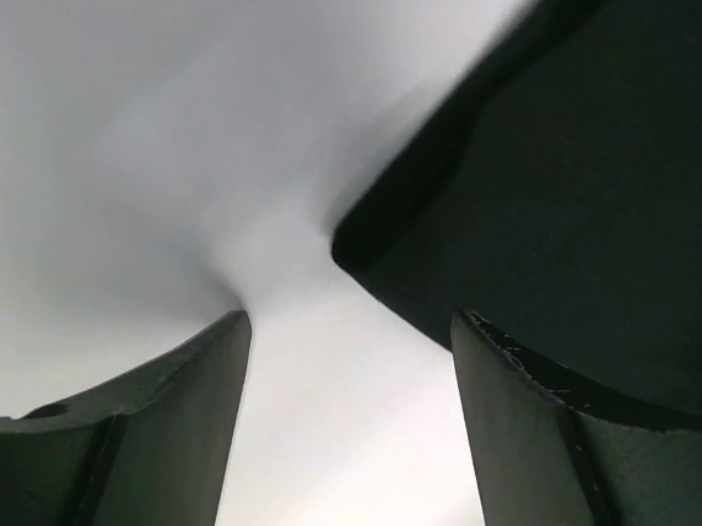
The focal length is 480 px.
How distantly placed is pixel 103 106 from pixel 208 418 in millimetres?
74

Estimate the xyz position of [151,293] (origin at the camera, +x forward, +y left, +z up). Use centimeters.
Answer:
(13.7, 5.7, -0.9)

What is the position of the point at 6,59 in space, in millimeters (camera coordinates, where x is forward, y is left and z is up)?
(95, 69, 41)

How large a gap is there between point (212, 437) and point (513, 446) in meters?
0.067

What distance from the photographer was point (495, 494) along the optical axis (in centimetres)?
10.8

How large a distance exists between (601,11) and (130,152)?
0.144 m

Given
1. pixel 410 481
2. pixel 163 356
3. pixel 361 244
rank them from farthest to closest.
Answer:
pixel 410 481
pixel 361 244
pixel 163 356

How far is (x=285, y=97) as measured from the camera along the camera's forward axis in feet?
0.405

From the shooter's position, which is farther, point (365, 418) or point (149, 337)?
point (365, 418)

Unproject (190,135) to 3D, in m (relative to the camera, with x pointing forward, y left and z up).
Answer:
(0.118, 0.040, 0.032)

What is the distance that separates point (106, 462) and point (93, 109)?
0.078 m

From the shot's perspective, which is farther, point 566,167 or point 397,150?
point 566,167

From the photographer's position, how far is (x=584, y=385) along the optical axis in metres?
0.088

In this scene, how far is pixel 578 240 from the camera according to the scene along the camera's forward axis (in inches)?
7.99

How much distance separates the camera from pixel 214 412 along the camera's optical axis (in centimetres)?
11.3

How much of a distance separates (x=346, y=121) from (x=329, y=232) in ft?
0.114

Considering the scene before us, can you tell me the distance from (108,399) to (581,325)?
0.226m

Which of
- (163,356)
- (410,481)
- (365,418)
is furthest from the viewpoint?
(410,481)

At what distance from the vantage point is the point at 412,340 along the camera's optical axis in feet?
0.648

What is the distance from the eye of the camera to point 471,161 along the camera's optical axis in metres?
0.157

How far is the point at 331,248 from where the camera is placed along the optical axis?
0.506 ft

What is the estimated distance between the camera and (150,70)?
0.351ft

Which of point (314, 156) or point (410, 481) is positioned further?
point (410, 481)
